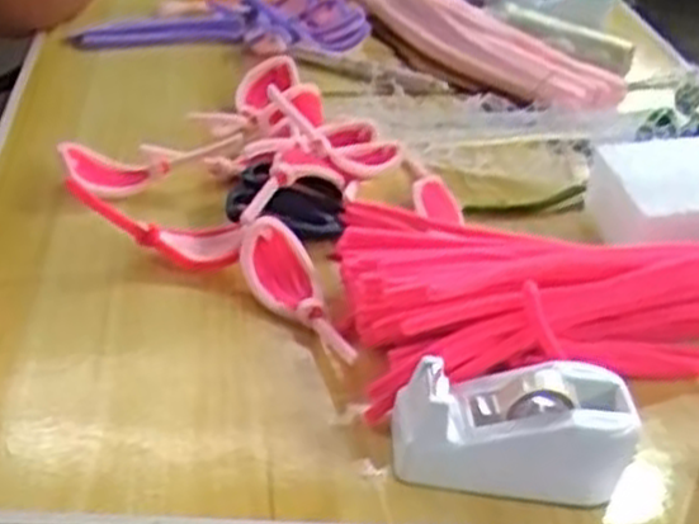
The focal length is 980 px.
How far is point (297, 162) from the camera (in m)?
0.615
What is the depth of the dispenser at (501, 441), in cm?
44.7
